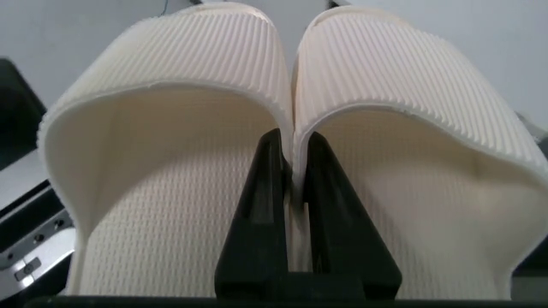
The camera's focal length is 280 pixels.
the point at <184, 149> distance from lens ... 15.2 cm
